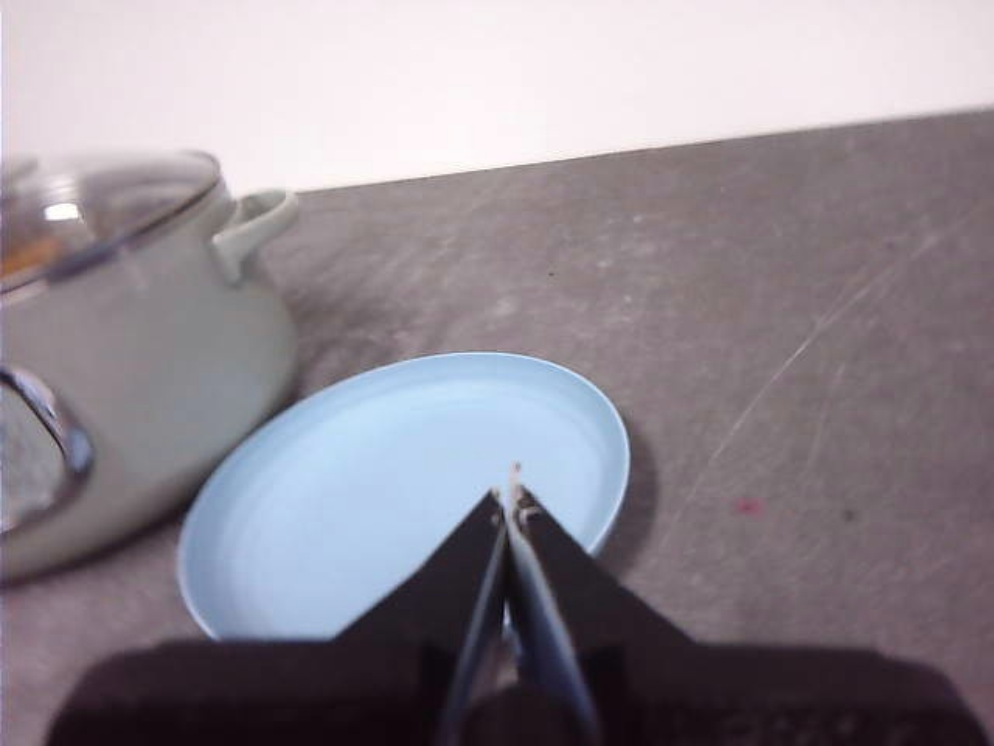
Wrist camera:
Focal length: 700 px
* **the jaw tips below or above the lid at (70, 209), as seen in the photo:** Below.
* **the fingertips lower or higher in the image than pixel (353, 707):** Higher.
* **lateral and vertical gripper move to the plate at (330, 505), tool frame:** Left 0.08 m and down 0.11 m.
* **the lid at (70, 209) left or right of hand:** Left.
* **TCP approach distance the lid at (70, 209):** 0.33 m.
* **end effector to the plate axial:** 0.17 m.
